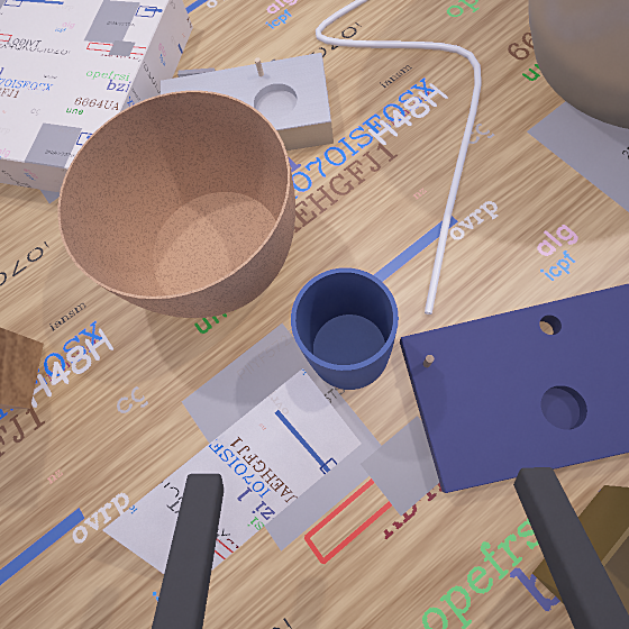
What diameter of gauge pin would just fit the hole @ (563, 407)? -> 24 mm
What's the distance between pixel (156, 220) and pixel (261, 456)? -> 184 mm
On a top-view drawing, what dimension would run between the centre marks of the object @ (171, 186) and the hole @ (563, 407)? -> 237 mm
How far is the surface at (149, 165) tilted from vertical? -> 12 degrees
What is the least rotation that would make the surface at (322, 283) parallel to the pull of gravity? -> 1 degree
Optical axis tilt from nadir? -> 19 degrees
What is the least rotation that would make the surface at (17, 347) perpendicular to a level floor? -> 0 degrees
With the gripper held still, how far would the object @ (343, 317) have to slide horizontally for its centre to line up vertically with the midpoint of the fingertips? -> 73 mm
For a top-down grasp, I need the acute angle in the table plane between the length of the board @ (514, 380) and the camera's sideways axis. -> 12 degrees
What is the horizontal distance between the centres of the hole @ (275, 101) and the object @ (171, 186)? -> 113 mm
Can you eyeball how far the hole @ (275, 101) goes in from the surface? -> 6 mm
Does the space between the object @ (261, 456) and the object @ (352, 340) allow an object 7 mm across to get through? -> no
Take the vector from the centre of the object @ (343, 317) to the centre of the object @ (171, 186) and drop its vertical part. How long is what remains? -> 117 mm
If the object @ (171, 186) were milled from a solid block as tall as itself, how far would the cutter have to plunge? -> 76 mm
